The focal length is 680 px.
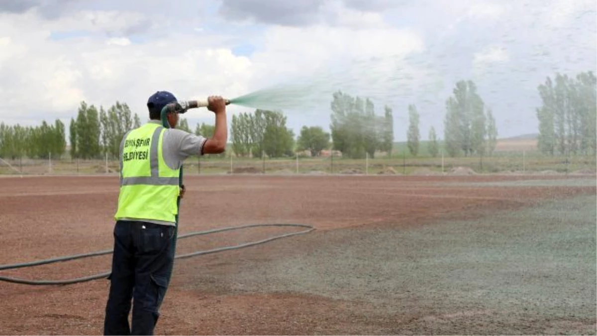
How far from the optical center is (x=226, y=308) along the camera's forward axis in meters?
7.56

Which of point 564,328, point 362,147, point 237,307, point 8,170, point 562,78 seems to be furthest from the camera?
point 8,170

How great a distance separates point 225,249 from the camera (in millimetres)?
12227

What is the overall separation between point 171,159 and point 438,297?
4062 mm

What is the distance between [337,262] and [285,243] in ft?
8.46

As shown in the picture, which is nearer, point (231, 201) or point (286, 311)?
point (286, 311)

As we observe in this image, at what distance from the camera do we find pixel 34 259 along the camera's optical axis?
38.2 ft

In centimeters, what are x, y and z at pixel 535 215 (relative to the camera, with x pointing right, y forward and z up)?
(615, 1764, -123)

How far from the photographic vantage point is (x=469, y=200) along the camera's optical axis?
23.4 meters

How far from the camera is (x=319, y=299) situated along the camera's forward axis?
7.91 metres

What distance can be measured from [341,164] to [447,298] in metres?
60.9

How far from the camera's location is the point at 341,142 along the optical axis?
41.2 metres

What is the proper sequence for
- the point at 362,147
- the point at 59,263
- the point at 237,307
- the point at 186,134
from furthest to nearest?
the point at 362,147
the point at 59,263
the point at 237,307
the point at 186,134

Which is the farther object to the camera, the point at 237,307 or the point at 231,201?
the point at 231,201

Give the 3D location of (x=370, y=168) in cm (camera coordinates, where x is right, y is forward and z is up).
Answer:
(703, 6612, -10)

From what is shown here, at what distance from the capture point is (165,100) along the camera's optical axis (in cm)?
540

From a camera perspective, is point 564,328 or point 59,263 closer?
point 564,328

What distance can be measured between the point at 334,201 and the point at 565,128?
11.2m

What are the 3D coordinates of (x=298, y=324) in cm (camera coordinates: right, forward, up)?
(0, 675, -155)

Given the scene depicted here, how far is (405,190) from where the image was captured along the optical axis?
32.0m

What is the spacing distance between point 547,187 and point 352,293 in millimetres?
24878

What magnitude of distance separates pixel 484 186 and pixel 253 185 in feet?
41.0

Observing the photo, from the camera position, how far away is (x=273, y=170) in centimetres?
6962
